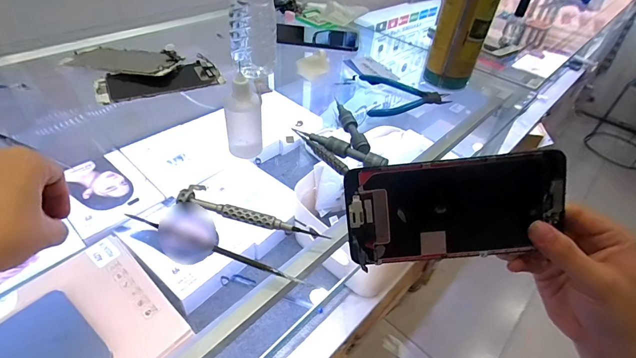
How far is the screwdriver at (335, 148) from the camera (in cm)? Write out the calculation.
Edges: (292, 129), (382, 165)
Actual size across the line of sight ≈ 10.1 cm
Size in the image = sqrt((382 - 292)^2 + (165 - 129)^2) = 97 px
Focal length ≈ 350 px
Distance from the camera = focal length * actual size / size in the image = 350 * 10.1 / 97 = 36.4 cm
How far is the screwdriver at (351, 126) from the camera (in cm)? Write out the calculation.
Edges: (335, 100), (366, 154)
Actual size across the line of sight ≈ 7.0 cm
Size in the image = sqrt((366 - 335)^2 + (154 - 100)^2) = 62 px
Distance from the camera = focal length * actual size / size in the image = 350 * 7.0 / 62 = 39.5 cm
